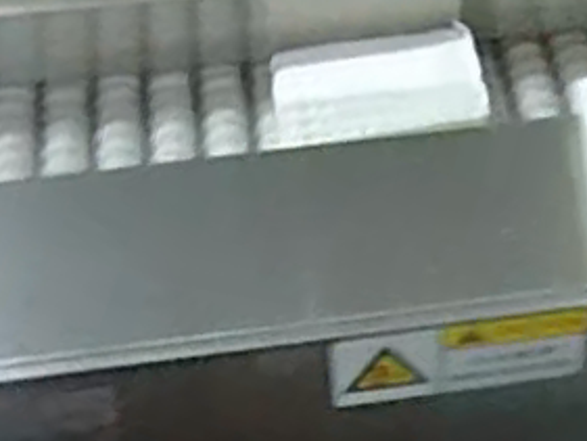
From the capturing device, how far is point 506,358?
50.9 centimetres

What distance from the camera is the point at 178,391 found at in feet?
3.841

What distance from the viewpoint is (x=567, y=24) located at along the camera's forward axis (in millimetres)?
661

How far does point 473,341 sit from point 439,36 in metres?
0.192

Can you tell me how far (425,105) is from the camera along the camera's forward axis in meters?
0.606

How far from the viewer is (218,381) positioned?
1.182 meters

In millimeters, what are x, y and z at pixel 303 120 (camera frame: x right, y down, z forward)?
(5, -49, 612)

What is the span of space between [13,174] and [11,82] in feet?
0.216

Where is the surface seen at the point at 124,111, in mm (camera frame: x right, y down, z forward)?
(-87, -56, 655)

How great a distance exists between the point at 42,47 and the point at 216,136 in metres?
0.119

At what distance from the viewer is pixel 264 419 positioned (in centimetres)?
119.7

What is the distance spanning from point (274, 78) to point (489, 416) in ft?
2.157

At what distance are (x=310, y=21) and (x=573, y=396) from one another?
642 millimetres

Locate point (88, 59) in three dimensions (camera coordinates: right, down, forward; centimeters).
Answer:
(-10.9, -8.6, 68.0)

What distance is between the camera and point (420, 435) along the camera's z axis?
121.0 cm

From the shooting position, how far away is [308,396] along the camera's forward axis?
3.924 feet

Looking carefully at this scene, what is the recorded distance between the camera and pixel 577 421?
1.185 m

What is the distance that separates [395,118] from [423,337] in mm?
147
